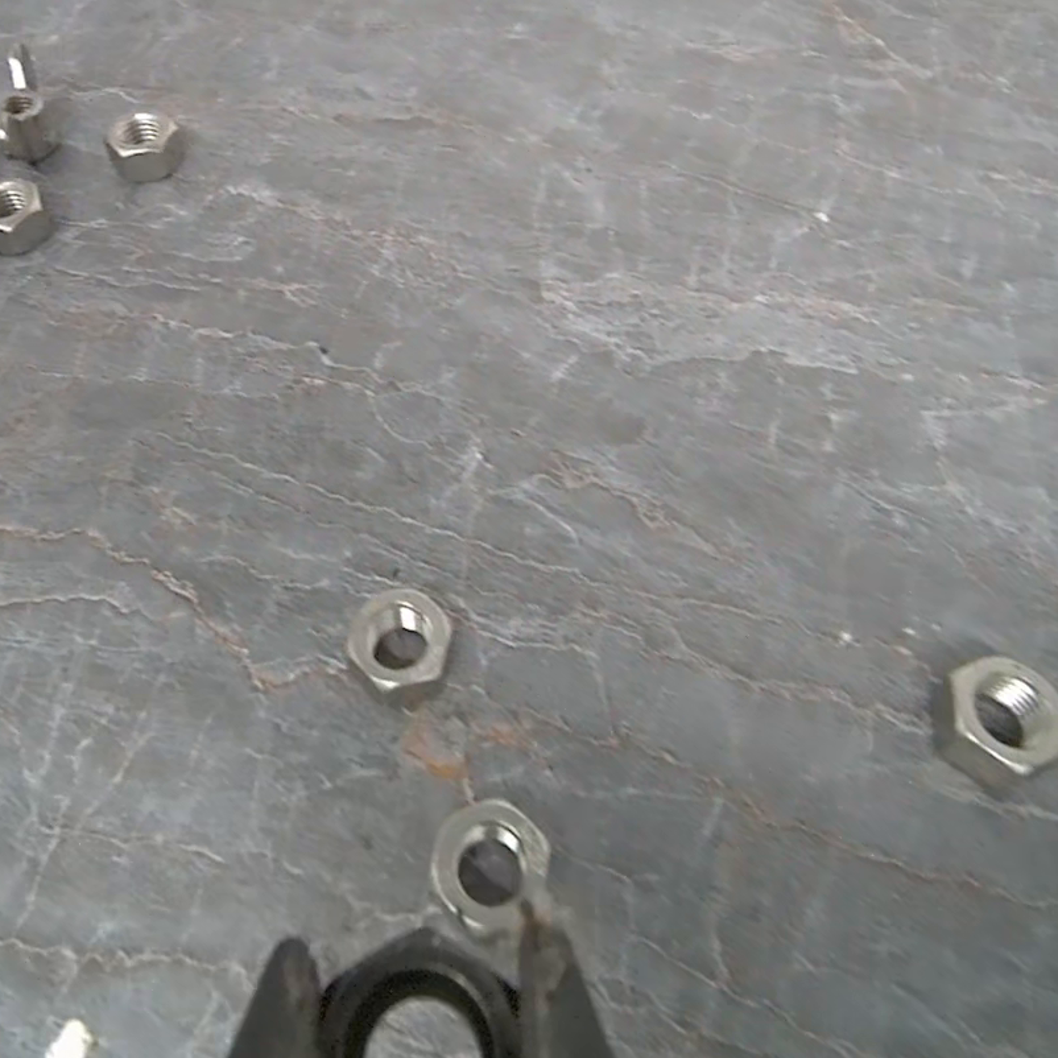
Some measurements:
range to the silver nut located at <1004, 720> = 20.6cm
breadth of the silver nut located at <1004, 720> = 2.9cm
